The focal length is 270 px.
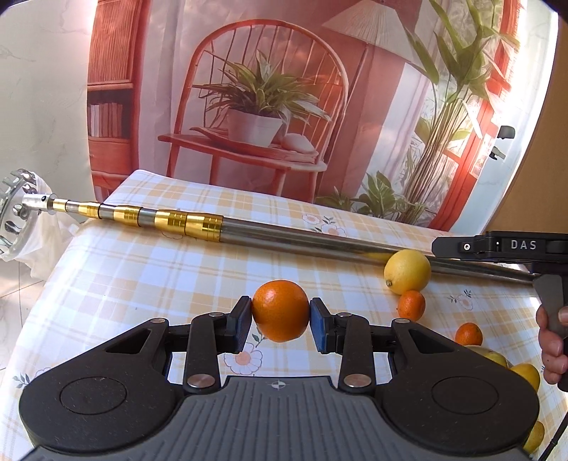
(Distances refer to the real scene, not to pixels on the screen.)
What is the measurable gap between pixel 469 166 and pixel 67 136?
53.25 inches

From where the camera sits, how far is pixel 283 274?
0.28m

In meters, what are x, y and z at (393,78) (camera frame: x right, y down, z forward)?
(0.285, -0.403, 0.530)

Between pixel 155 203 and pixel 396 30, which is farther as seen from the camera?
pixel 396 30

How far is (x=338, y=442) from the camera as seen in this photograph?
0.132ft

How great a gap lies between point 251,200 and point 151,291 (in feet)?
0.71

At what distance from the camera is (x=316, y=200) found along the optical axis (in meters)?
0.76

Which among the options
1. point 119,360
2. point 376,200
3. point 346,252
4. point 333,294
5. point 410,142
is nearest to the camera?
point 119,360

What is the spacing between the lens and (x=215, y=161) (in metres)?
0.69

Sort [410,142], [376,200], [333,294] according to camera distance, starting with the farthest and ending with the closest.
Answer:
[376,200] → [410,142] → [333,294]

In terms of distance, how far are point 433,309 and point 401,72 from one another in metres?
0.57

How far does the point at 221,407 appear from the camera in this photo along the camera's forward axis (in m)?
0.05

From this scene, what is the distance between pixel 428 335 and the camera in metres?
0.08

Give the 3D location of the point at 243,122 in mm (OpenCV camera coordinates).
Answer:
(-90, -297, 622)

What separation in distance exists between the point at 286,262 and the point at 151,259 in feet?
0.49

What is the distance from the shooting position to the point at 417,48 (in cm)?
46.7

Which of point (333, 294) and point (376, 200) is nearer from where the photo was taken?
point (333, 294)

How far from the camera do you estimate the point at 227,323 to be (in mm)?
106

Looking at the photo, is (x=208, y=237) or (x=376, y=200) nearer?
(x=208, y=237)

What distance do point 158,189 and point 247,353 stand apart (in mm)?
283

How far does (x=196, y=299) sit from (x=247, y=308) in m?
0.12

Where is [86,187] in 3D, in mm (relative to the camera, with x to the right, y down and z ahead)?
(-702, -193, 771)

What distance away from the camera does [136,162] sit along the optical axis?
2.200 ft
